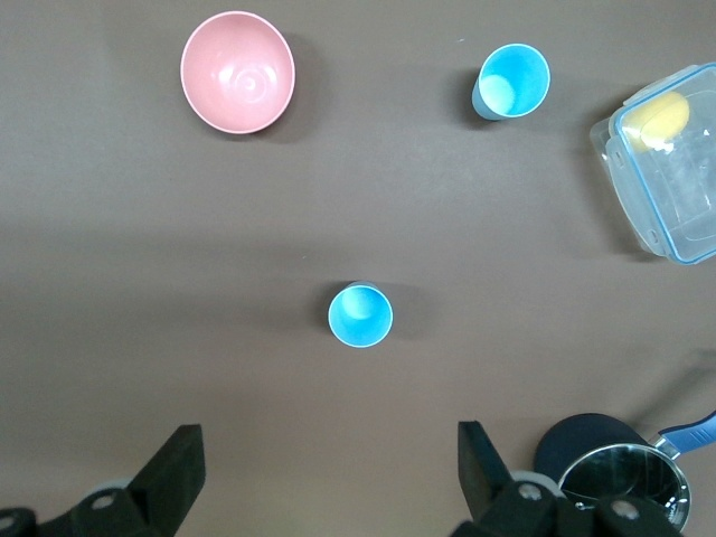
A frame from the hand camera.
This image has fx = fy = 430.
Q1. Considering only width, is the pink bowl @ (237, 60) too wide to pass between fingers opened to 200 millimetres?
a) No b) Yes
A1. a) No

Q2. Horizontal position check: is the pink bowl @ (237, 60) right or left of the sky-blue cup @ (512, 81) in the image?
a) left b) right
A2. a) left

